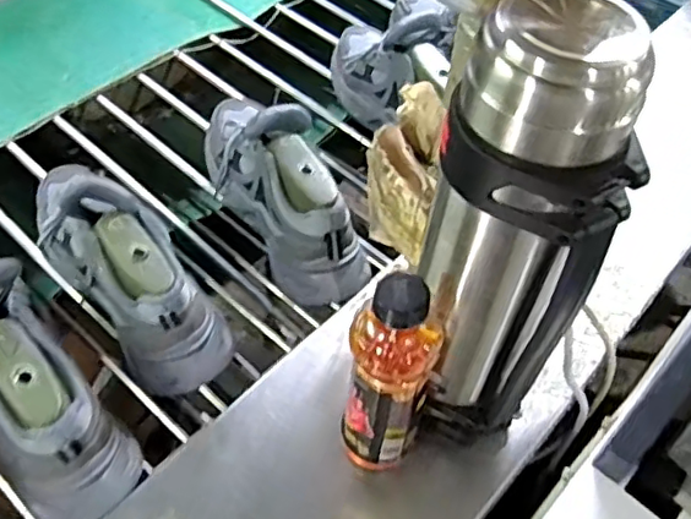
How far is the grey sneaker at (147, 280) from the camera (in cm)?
68.6
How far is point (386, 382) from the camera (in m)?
0.53
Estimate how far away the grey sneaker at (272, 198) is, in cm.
79.1
